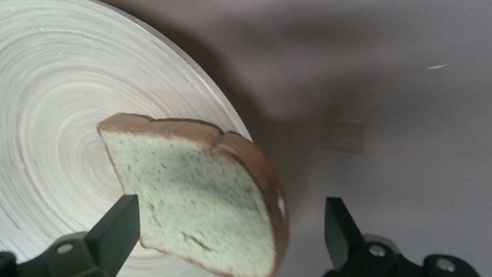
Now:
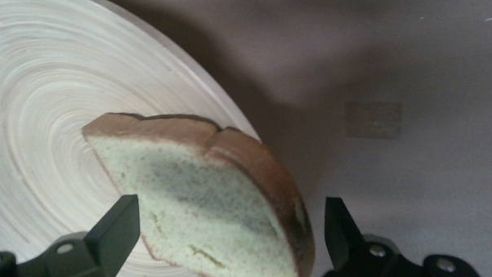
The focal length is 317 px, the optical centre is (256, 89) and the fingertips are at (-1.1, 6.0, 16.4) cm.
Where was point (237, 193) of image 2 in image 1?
[233, 183]
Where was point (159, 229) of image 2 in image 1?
[155, 217]
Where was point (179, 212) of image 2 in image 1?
[178, 201]
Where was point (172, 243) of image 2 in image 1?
[165, 231]
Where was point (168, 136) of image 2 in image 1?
[181, 134]
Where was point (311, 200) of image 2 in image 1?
[289, 200]
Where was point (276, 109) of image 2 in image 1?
[266, 122]
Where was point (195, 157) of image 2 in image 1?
[202, 152]
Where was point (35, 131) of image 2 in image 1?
[46, 124]
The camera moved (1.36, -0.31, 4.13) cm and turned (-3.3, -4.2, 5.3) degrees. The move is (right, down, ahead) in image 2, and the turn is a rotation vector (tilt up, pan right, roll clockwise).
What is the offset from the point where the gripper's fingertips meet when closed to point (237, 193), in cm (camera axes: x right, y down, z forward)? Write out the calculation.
In image 1: (233, 183)
Lens distortion: small
Corrected for the turn = (233, 183) rotated by (3.3, 4.2, -5.3) degrees = (264, 164)
Shift in y = 164 - 193 = -29 px
Pixels from centre = 164 - 89 = 75 px
Depth = (focal length * move down - pixels from centre * move ahead) / shift = (317 * (-0.31) - 75 * 4.13) / (-29) = (-98.27 - 309.75) / (-29) = -408.02 / (-29) = 14.1 cm
Right of the camera = (x - centre x) * depth / focal length = (237 - 256) * 14.1 / 317 = -0.8 cm
Down from the camera = (y - centre y) * depth / focal length = (193 - 89) * 14.1 / 317 = 4.6 cm
Offset = (right, down, depth) - fingertips = (-0.8, 4.6, 14.1) - (-1.1, 6.0, 16.4) = (0.3, -1.4, -2.3) cm
Between the fingers? maybe
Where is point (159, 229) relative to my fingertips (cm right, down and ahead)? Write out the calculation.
In image 1: (155, 217)
Lens distortion: small
Corrected for the turn = (155, 217) rotated by (3.3, 4.2, -5.3) degrees = (193, 201)
Shift in x = 193 - 159 = 34 px
Pixels from centre = 193 - 256 = -63 px
Depth = (focal length * move right - pixels from centre * move ahead) / shift = (317 * 1.36 - (-63) * 4.13) / 34 = (431.12 - (-260.19)) / 34 = 691.31 / 34 = 20.3 cm
Right of the camera = (x - centre x) * depth / focal length = (159 - 256) * 20.3 / 317 = -6.2 cm
Down from the camera = (y - centre y) * depth / focal length = (229 - 89) * 20.3 / 317 = 9.0 cm
Offset = (right, down, depth) - fingertips = (-6.2, 9.0, 20.3) - (-1.1, 6.0, 16.4) = (-5.1, 3.0, 3.9) cm
Between the fingers? no
